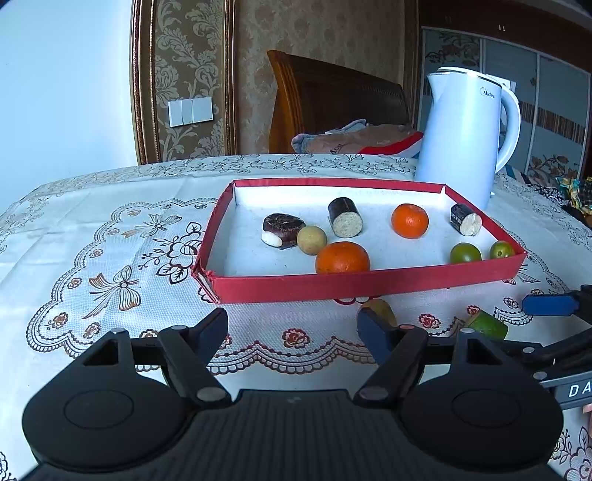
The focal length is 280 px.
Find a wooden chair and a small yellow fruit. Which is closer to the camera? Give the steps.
Wooden chair: pixel (333, 107), depth ≈ 134.8 cm
Small yellow fruit: pixel (312, 239), depth ≈ 25.2 cm
Compare the depths: 25.2 < 134.8
Closer: small yellow fruit
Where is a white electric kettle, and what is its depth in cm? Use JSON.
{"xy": [464, 135], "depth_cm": 35.1}
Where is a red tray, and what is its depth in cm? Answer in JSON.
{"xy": [355, 285], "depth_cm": 20.5}
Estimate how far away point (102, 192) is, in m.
0.42
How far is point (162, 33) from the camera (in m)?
0.61
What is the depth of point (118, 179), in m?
0.48
